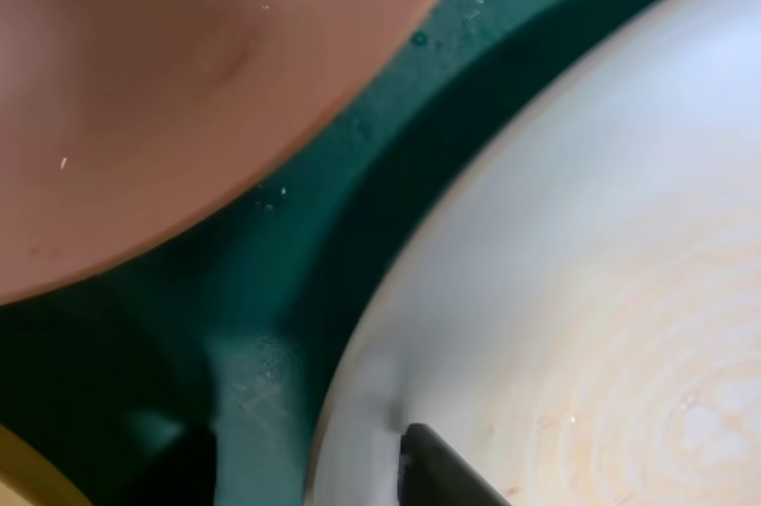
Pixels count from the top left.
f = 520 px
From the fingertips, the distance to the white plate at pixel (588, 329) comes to 6.0 centimeters.
